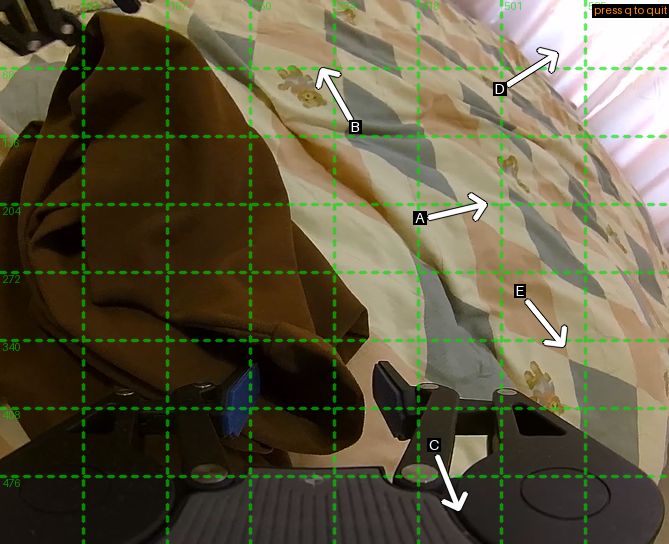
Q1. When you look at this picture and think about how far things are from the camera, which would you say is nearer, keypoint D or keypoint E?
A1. Keypoint E, I think.

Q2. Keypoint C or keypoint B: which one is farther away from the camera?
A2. Keypoint B is more distant.

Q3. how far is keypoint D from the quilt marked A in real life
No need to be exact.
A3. approx 144 centimetres

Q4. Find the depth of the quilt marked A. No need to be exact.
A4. Maybe 42 centimetres.

